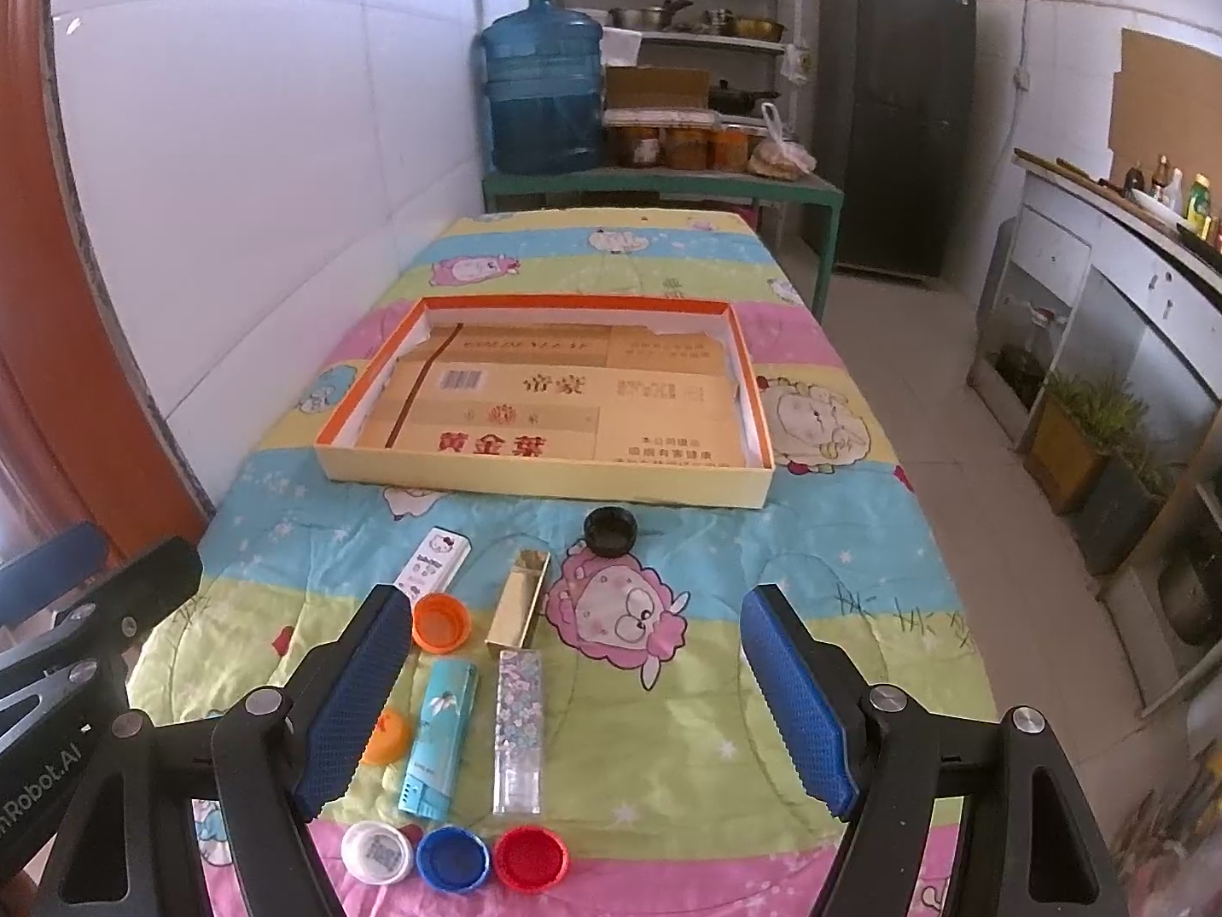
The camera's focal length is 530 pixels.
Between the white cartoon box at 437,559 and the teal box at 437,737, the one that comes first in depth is the teal box.
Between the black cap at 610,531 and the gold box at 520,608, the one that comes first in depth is the gold box.
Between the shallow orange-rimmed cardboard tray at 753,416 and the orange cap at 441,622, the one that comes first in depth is the orange cap.
